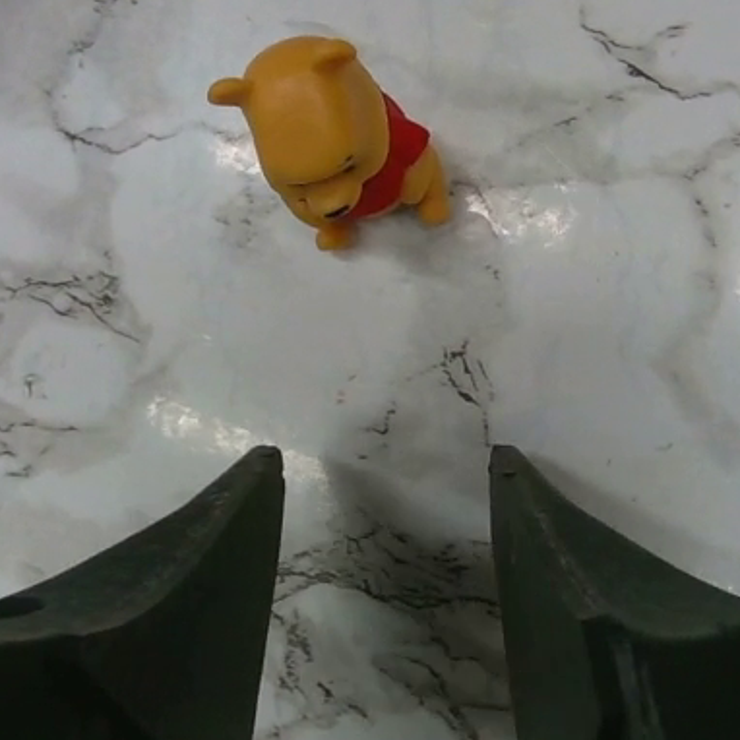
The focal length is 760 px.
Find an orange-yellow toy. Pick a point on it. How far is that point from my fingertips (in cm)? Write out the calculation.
Where the fingertips would meet: at (385, 467), depth ~ 14.9 cm
Orange-yellow toy: at (343, 157), depth ~ 12.0 cm
Forward = object depth - fingertip depth = 12.0 - 14.9 = -2.9 cm
Right of the fingertips ~ -0.5 cm
Down from the fingertips ~ -5.3 cm
Straight-line distance = sqrt(forward**2 + right**2 + down**2) = sqrt((-2.9)**2 + (-0.5)**2 + (-5.3)**2) = 6.1 cm
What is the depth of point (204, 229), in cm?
17.3
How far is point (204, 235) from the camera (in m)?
0.17
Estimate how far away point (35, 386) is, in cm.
18.6
